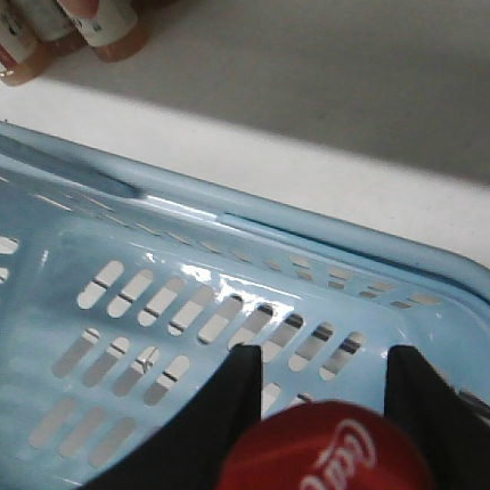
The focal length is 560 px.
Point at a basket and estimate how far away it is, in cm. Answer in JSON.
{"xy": [116, 275], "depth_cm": 34.1}
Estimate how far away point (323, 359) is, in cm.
30.0
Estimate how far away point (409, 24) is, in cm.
51.8
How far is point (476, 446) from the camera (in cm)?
7.9
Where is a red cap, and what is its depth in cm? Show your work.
Position in the image: (324, 470)
Edges: (222, 469), (427, 469)
Apparent size = 427 - 222 = 205 px
Real size: about 2.6 cm
Depth = focal length * real size / apparent size = 560 * 2.6 / 205 = 7.1 cm
